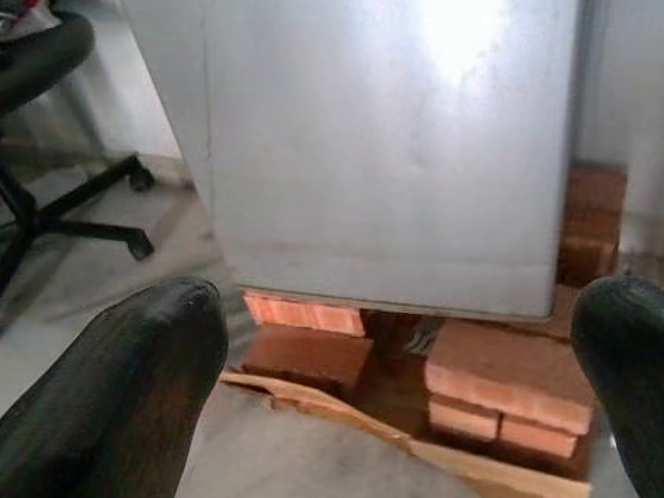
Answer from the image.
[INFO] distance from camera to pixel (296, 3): 58.0 centimeters
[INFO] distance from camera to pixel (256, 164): 74.8 centimeters
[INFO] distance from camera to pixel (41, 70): 112.7 centimeters
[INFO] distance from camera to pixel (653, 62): 84.9 centimeters
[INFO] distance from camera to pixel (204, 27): 64.4 centimeters
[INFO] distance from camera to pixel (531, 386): 68.6 centimeters
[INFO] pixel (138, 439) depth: 6.9 centimeters
